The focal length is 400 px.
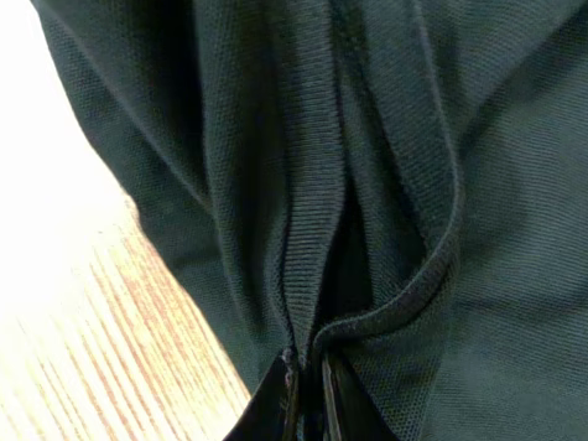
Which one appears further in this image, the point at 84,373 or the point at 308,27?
the point at 84,373

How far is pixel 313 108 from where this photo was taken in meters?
0.096

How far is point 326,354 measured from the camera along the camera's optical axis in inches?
3.38

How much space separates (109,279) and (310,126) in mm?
90

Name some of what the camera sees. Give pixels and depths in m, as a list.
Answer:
- black shirt (520, 183): 0.103 m

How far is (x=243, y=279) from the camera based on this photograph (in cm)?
10.6

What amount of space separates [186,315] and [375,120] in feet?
0.289

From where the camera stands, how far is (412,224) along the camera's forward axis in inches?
3.94

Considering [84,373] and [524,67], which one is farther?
[84,373]

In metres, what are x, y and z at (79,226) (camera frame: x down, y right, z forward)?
(0.002, -0.073, 0.141)

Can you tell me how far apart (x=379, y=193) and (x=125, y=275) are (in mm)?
92

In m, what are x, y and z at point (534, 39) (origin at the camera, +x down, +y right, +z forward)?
(-0.045, 0.060, 0.095)

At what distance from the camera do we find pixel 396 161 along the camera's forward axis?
99 millimetres

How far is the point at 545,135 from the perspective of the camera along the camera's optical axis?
101mm

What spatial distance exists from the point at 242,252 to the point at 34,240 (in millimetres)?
87

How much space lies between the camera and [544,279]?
103mm

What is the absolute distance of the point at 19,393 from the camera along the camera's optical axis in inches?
5.93
